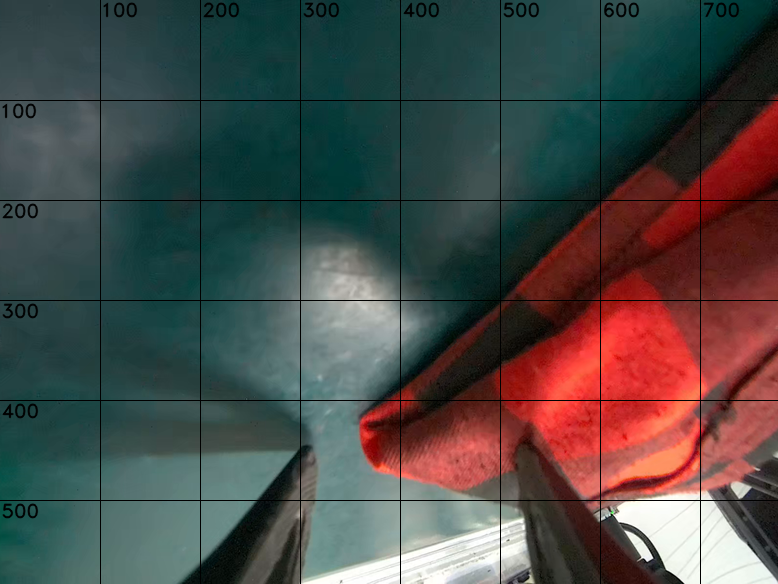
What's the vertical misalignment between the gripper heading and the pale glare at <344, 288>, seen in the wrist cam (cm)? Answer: up: 5.8 centimeters
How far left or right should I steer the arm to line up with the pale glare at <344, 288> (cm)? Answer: left: 1.4 centimeters
